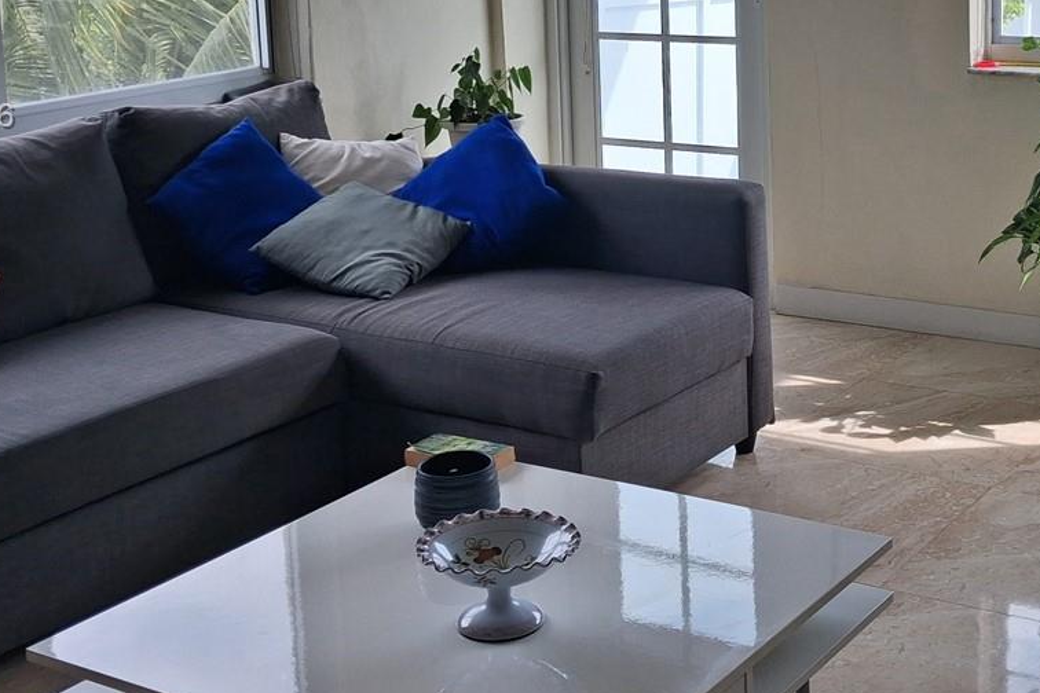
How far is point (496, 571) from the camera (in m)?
2.467
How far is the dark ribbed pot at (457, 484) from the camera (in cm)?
291.8
